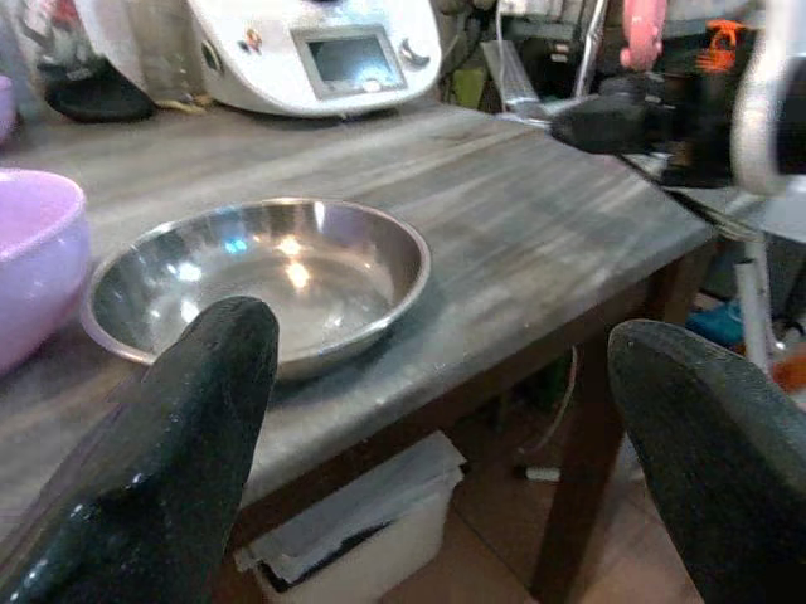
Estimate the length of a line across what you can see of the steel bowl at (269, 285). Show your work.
Physical size ≈ 14.8 cm
Endpoints: (100, 265), (414, 302)
Apparent size = √((414 − 100)² + (302 − 265)²) = 316 px
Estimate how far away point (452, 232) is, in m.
0.342
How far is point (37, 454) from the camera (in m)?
0.189
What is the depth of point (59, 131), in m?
0.566
